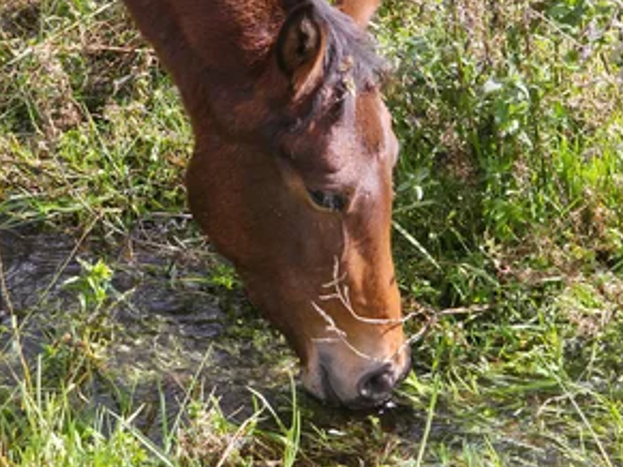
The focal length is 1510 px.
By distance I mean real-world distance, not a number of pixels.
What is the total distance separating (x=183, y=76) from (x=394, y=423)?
118 centimetres

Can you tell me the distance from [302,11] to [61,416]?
4.11 feet

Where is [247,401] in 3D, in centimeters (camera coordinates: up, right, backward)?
(-49, -19, -443)

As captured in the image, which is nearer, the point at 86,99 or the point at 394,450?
the point at 394,450

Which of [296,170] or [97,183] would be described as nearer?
[296,170]

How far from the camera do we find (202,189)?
13.5ft

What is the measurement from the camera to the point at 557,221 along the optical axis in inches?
190

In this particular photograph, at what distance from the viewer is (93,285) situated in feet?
14.2

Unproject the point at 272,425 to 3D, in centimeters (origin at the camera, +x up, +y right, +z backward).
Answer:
(-55, -11, -437)

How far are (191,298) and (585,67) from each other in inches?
60.0

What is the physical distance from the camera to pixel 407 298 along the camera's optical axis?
4.71 metres

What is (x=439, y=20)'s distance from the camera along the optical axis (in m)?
5.02

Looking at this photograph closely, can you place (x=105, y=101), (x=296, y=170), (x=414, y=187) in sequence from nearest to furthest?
(x=296, y=170)
(x=414, y=187)
(x=105, y=101)

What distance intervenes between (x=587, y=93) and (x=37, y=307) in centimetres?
193

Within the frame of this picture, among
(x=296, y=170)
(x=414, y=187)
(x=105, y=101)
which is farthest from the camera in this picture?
(x=105, y=101)

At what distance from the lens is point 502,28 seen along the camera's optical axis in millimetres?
4870

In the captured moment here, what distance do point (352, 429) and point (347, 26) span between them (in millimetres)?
1171

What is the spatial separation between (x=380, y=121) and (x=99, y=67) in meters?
2.07

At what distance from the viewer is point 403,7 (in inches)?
224

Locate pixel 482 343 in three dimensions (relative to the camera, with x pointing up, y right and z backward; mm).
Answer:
(-336, 521, -4636)

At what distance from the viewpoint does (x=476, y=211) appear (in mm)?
4891

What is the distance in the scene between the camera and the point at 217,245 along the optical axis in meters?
4.19

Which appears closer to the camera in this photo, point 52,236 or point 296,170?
point 296,170
